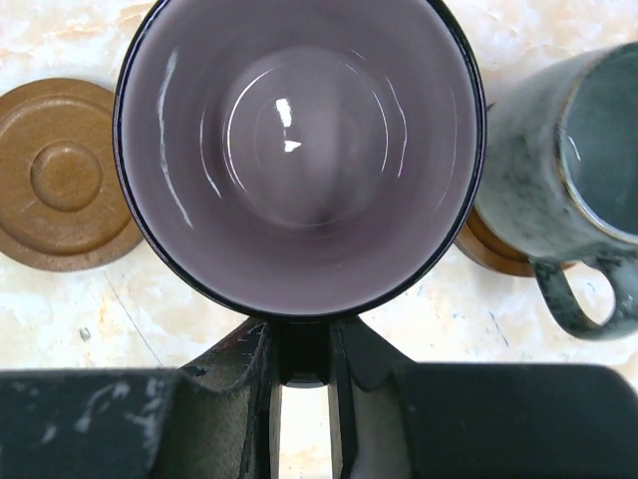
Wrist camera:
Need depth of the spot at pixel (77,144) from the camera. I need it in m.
0.221m
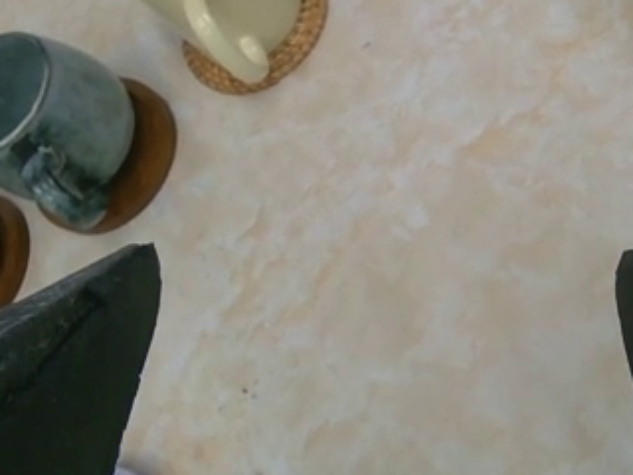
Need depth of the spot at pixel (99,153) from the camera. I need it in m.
0.476m
